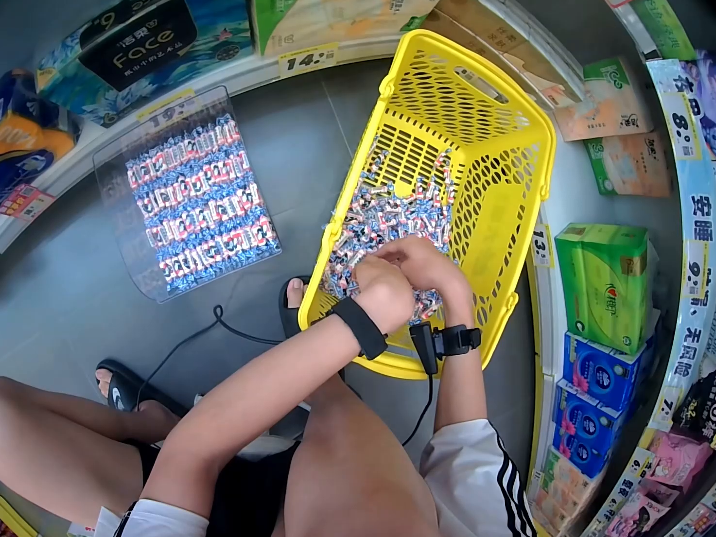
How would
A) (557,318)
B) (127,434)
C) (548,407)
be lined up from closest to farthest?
(127,434) → (557,318) → (548,407)

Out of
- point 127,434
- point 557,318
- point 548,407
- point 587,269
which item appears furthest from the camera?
point 548,407

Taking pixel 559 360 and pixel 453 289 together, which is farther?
pixel 559 360

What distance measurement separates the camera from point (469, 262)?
52.7 centimetres

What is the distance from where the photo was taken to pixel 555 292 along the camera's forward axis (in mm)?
595

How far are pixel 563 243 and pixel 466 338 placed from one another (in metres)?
0.397

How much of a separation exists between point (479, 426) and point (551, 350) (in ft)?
1.538

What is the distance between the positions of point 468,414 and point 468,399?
21 millimetres

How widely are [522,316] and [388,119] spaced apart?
0.611m

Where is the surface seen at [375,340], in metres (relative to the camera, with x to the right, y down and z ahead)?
(0.018, 0.069, 0.285)

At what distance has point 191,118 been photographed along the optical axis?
43.9 cm

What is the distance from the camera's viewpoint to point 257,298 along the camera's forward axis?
0.557 meters

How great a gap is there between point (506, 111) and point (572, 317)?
50.5cm

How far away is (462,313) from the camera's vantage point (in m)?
0.342

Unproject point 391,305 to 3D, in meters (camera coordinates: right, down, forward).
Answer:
(0.034, 0.037, 0.300)

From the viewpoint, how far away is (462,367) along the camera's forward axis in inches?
13.65

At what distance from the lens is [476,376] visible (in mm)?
346

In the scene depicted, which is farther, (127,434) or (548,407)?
(548,407)

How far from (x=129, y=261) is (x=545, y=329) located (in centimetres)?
95.1

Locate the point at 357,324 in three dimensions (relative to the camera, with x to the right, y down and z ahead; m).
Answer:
(0.000, 0.053, 0.282)

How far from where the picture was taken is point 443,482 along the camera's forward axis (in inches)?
10.60

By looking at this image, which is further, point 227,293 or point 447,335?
point 227,293

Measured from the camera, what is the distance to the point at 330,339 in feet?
0.909
